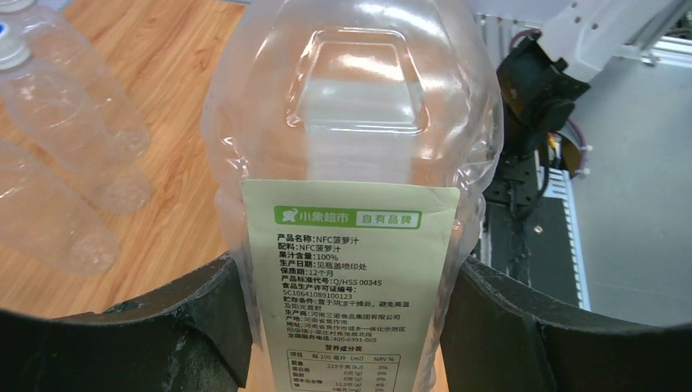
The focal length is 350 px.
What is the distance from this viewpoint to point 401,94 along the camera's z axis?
0.08m

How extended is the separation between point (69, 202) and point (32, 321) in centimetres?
34.4

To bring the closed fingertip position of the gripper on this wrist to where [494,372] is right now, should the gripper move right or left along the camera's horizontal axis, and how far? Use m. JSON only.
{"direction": "right", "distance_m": 0.036}

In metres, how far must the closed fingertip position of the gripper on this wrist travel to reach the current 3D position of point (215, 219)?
0.31

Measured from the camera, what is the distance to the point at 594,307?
15.02 inches

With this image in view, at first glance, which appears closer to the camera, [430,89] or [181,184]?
[430,89]

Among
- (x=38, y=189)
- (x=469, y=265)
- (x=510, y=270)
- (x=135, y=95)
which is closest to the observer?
(x=469, y=265)

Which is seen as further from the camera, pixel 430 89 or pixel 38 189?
pixel 38 189

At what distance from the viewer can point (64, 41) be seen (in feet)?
1.06

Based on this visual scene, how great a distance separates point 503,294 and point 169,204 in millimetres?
419

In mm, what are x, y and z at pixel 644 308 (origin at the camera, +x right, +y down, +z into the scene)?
(321, 120, 383)

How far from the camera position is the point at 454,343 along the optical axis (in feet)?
0.38

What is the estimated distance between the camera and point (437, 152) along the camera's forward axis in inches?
3.12

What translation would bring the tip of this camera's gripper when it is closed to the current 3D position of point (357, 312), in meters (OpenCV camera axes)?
(0.003, 0.013, -0.054)

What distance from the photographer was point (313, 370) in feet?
0.35

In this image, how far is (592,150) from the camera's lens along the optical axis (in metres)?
0.50

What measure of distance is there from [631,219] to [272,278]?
513 millimetres

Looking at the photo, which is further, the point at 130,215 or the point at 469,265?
the point at 130,215

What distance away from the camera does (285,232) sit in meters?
0.09

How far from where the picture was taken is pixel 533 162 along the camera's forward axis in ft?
1.55

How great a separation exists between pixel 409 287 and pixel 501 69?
0.39m

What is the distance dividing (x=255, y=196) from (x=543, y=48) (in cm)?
39.2

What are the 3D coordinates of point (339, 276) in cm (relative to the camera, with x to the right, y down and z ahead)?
(-0.3, 2.0, 9.0)

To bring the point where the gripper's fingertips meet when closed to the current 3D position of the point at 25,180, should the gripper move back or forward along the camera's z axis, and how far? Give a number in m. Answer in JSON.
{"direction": "forward", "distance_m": 0.114}

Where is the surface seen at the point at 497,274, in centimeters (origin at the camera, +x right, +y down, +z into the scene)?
(4.2, 2.2, 10.2)

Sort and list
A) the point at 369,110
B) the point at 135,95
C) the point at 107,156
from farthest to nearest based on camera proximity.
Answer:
the point at 135,95, the point at 107,156, the point at 369,110

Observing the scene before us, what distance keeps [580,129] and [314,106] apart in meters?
0.55
